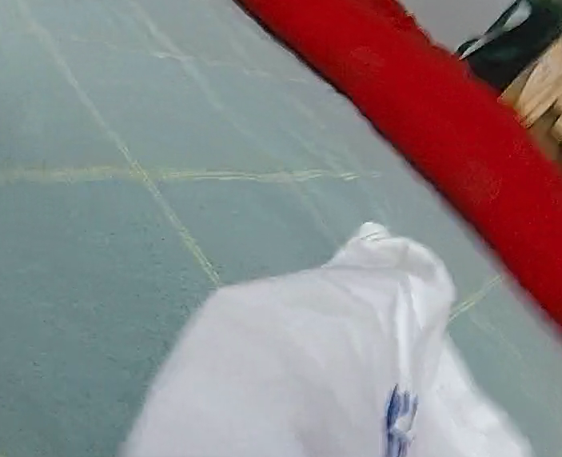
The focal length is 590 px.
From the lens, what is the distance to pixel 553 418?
19.33 inches

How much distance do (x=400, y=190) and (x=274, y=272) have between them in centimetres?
30.2

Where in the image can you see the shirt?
[285, 390]

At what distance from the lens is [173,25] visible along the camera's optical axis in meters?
0.550

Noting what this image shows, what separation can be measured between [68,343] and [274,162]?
27.2 centimetres

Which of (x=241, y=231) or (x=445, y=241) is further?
(x=445, y=241)

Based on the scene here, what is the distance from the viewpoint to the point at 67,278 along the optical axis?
233mm

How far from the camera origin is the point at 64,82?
0.344 m

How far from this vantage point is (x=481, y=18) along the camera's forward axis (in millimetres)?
2447

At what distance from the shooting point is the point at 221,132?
0.429 metres

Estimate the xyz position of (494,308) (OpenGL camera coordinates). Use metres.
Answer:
(0.214, -0.073, -0.566)

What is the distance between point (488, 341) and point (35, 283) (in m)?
0.401

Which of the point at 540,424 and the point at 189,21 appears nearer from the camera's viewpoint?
the point at 540,424

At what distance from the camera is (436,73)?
0.731 meters

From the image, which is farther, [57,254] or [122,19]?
[122,19]

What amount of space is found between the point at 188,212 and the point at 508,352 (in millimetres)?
342

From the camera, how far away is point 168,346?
0.244 metres

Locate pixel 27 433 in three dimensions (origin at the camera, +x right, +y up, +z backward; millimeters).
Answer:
(-82, -64, -172)
